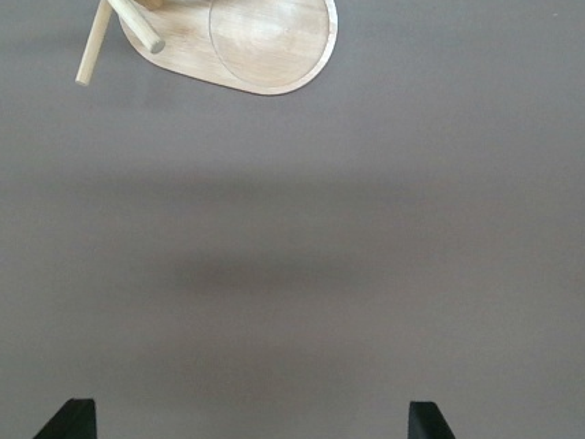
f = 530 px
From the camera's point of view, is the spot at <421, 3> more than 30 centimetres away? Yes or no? yes
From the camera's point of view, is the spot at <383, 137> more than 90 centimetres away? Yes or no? no
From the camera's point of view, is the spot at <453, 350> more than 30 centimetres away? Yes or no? yes
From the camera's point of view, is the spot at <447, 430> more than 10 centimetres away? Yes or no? yes
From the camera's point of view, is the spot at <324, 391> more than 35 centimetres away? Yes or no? yes
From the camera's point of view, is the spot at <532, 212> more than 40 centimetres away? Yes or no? yes
